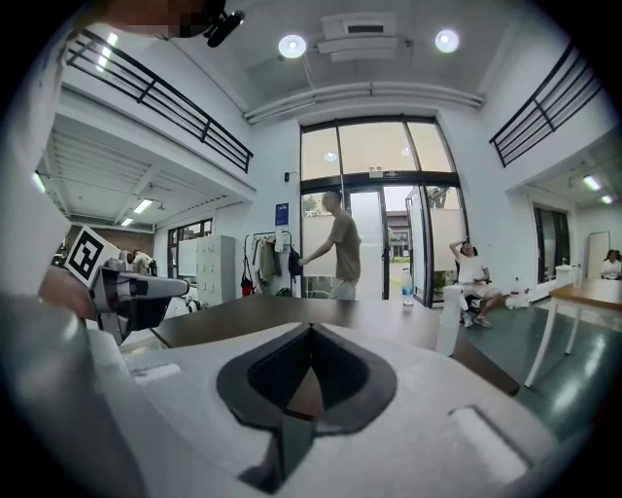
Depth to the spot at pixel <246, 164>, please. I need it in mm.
2962 millimeters
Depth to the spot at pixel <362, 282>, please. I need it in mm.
2709 millimeters
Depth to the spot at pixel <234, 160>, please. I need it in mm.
2635 millimeters
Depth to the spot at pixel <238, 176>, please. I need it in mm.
2430 millimeters
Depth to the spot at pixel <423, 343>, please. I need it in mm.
363 millimeters
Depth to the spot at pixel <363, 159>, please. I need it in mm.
2721 millimeters
